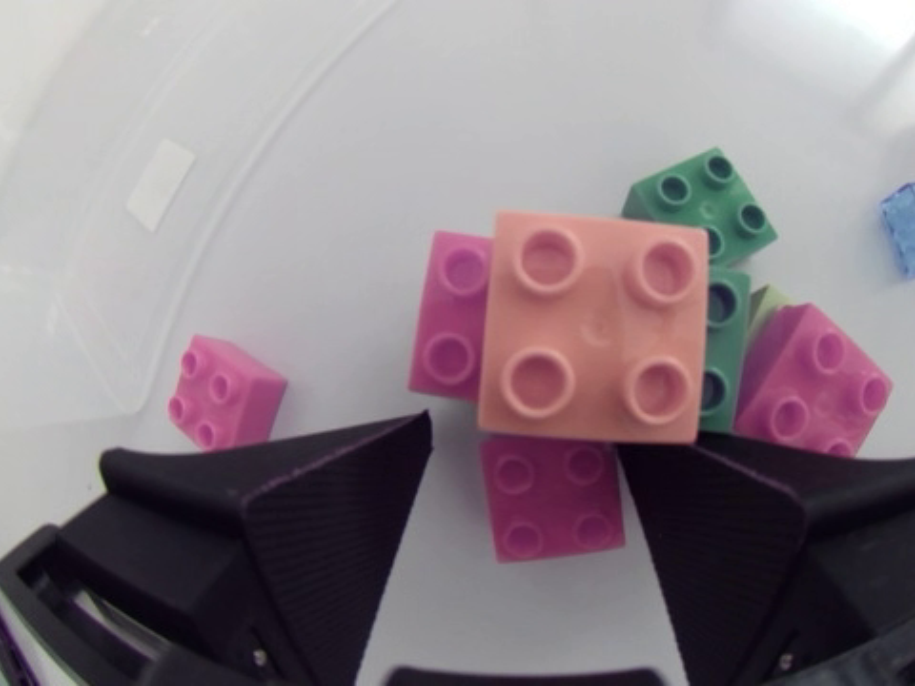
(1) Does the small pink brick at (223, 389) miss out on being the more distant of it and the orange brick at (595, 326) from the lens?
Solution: no
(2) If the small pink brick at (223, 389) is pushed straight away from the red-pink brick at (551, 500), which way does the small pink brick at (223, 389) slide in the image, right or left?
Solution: left
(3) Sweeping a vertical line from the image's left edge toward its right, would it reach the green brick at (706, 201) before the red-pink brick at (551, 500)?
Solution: no
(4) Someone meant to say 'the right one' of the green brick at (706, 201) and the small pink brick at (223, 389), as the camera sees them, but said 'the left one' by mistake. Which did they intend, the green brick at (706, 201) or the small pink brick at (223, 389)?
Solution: the green brick
